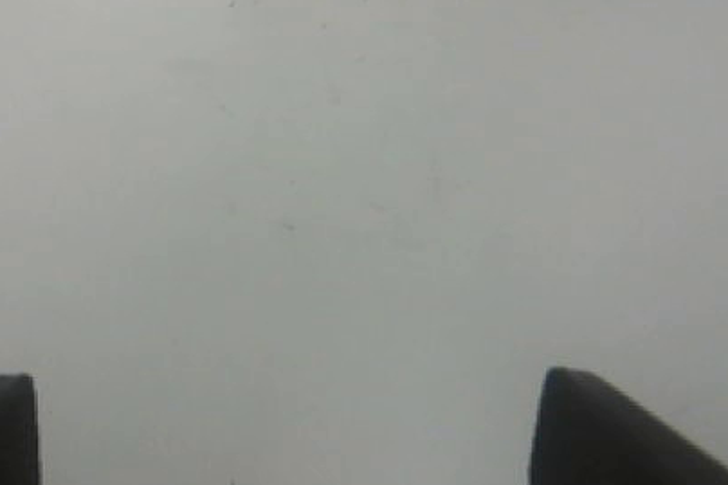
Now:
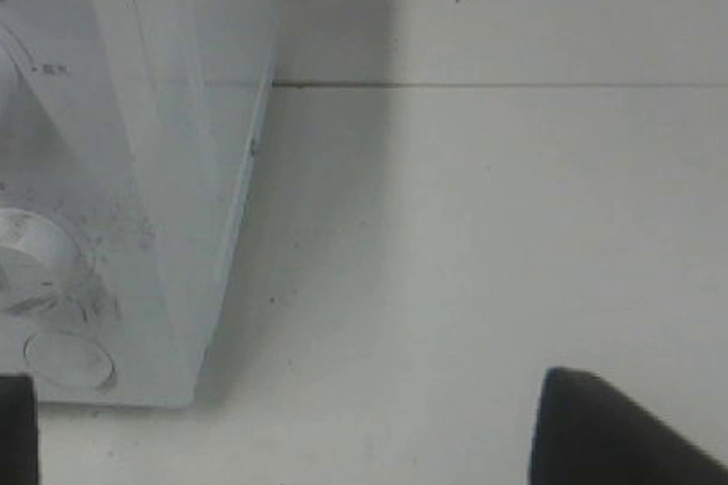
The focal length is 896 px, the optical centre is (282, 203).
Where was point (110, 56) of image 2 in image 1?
out of view
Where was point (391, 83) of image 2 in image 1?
out of view
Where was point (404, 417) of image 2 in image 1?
out of view
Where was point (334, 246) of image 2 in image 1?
out of view
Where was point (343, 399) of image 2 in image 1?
out of view
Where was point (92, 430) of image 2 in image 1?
out of view
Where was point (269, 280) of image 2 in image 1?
out of view
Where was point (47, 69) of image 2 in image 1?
out of view
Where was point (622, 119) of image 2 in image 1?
out of view
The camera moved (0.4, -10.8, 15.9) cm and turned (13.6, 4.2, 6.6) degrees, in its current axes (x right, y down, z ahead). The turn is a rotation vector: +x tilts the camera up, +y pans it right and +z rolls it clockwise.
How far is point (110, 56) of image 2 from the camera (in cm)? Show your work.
Match in image 1: out of view, so can't triangulate
Depth by eye ≈ 26.0 cm
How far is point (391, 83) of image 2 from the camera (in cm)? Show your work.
Match in image 1: out of view, so can't triangulate
Depth by eye ≈ 55.9 cm
